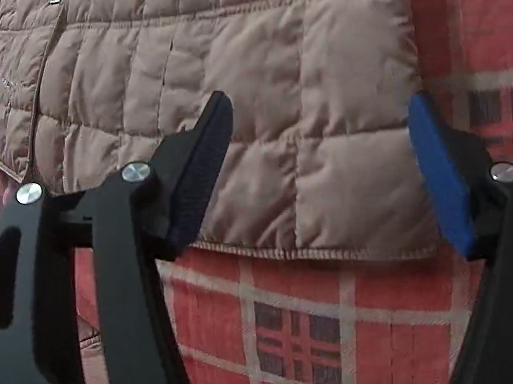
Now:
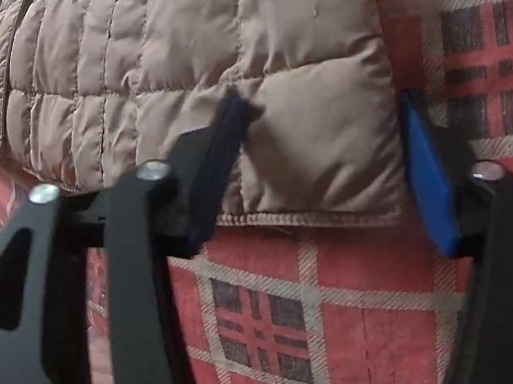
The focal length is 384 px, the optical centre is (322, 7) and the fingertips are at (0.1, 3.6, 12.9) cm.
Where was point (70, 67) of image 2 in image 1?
[115, 105]
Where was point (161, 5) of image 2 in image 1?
[224, 66]
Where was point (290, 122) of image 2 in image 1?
[348, 179]
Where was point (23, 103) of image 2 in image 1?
[56, 131]
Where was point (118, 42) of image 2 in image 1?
[174, 90]
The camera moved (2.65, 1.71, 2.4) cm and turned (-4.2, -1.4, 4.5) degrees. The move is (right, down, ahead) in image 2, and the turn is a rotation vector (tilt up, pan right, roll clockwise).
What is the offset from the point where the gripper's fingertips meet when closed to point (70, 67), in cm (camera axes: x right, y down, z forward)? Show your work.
In image 1: (115, 105)
Lens distortion: too large to triangulate
Depth ≈ 16.7 cm
Right of the camera ≈ -13.1 cm
Down from the camera ≈ 3.1 cm
From the fingertips = (right, down, depth) - fingertips = (-13.1, 3.1, 16.7) - (0.1, 3.6, 12.9) = (-13.2, -0.5, 3.8) cm
Between the fingers? no
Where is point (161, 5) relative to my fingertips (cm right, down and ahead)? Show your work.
In image 1: (224, 66)
Lens distortion: too large to triangulate
Depth ≈ 15.0 cm
Right of the camera ≈ -6.7 cm
Down from the camera ≈ -0.1 cm
From the fingertips = (right, down, depth) - fingertips = (-6.7, -0.1, 15.0) - (0.1, 3.6, 12.9) = (-6.8, -3.7, 2.1) cm
Between the fingers? no
